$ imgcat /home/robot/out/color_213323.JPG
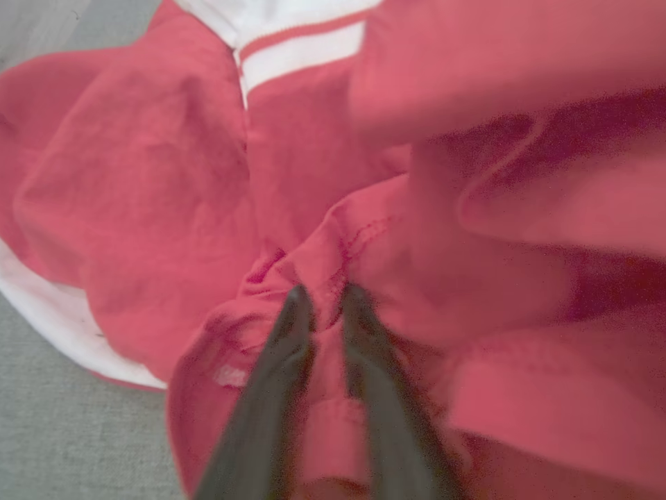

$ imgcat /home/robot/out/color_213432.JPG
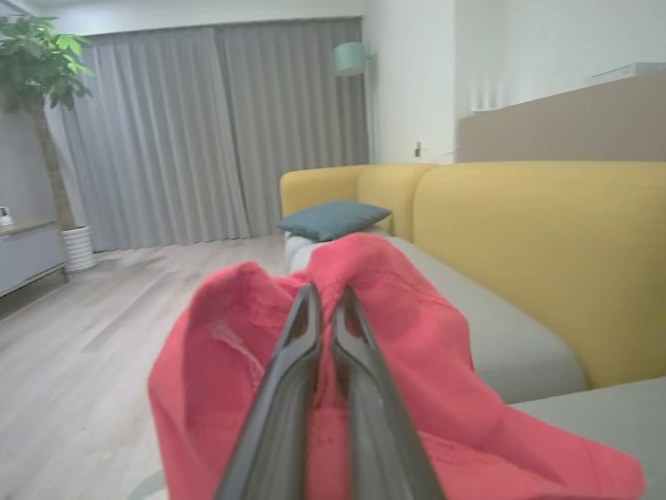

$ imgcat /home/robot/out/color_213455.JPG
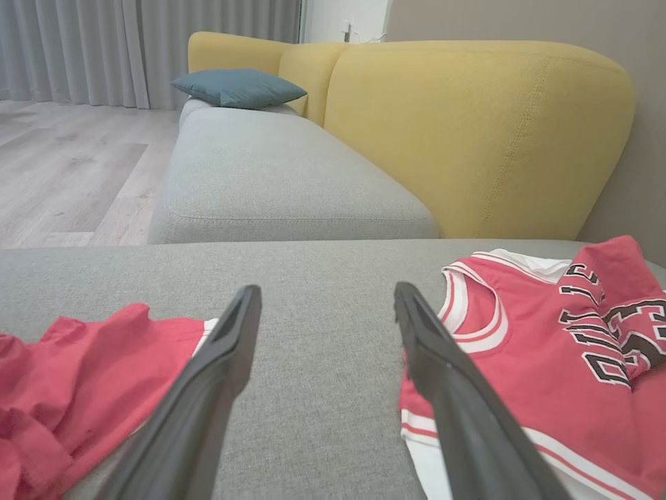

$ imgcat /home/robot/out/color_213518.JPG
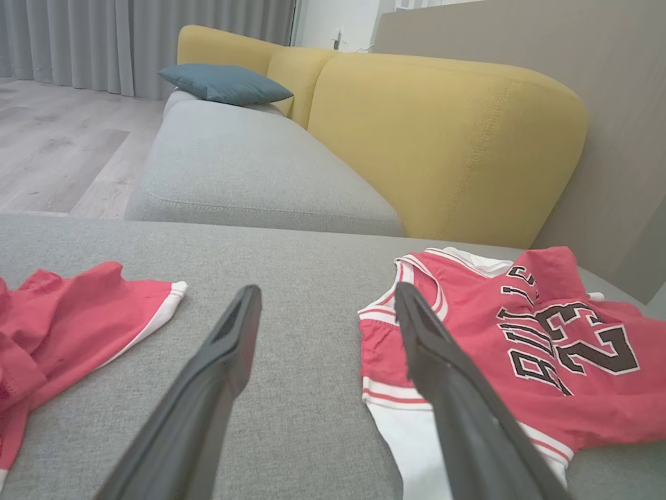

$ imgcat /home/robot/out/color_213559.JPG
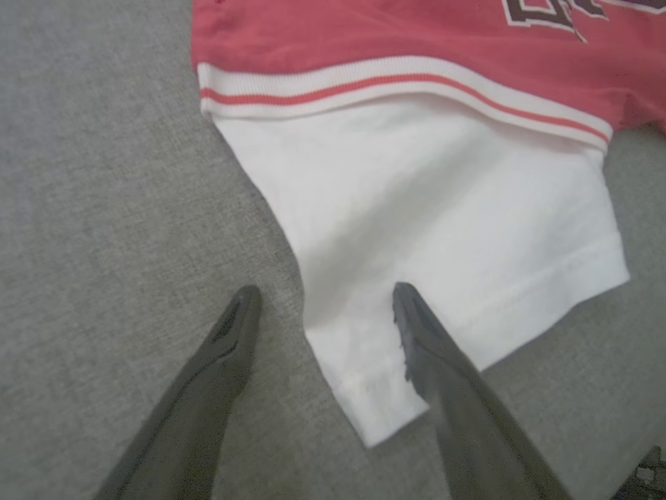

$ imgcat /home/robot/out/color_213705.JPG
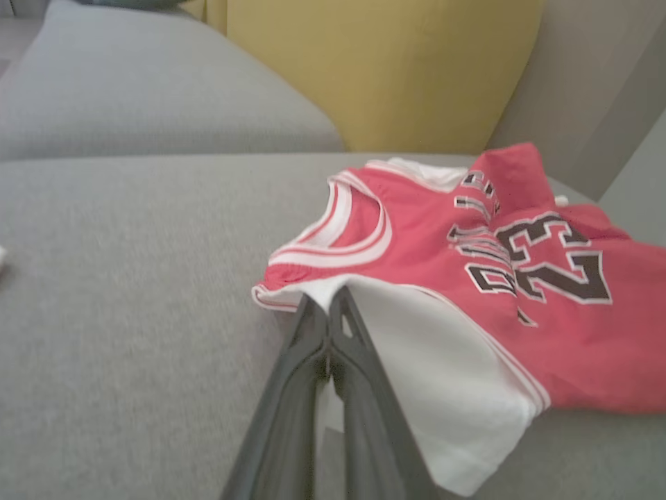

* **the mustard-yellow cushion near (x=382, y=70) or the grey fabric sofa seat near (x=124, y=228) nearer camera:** grey fabric sofa seat
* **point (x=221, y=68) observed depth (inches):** 28
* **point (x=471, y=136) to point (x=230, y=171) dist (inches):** 22
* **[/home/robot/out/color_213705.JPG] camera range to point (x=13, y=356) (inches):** 6
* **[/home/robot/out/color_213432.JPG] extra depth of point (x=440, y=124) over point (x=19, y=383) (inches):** 29
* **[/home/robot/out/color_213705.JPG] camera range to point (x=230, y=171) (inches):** 13
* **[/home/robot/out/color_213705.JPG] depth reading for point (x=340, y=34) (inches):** 27
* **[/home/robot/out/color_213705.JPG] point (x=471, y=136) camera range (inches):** 28
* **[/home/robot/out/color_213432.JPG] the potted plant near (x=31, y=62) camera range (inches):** 93
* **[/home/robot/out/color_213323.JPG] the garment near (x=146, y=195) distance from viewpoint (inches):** 4
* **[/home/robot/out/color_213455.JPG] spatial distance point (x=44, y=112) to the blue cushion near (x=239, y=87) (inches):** 83
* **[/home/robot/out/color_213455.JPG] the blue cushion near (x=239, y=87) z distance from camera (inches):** 59
